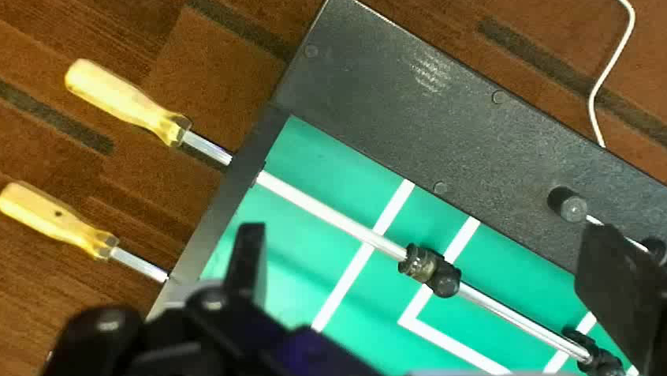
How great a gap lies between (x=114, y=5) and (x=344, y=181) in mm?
982

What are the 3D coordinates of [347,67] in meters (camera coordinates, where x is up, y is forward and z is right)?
(0.107, 0.514, 0.012)

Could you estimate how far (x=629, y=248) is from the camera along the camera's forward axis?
14.2cm

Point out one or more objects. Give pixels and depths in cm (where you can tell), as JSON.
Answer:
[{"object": "thin white cord", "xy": [631, 17]}, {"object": "foosball table", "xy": [387, 68], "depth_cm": 51.1}]

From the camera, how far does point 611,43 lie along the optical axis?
4.577ft

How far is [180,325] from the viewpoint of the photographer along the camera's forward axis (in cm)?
11.2

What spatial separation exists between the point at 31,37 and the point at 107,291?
2.203 feet

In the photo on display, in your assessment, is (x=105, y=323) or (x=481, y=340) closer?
(x=105, y=323)

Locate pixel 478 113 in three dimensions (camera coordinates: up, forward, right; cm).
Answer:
(6.7, 52.0, 12.9)

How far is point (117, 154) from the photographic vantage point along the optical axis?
4.717ft

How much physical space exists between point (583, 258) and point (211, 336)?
0.108 m

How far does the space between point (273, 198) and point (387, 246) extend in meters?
0.130

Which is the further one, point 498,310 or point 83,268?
point 83,268

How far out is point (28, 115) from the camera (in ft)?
4.622

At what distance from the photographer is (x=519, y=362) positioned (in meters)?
0.712

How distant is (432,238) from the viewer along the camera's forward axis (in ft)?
2.147

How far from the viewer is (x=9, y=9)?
134.6cm

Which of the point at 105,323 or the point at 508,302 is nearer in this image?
the point at 105,323
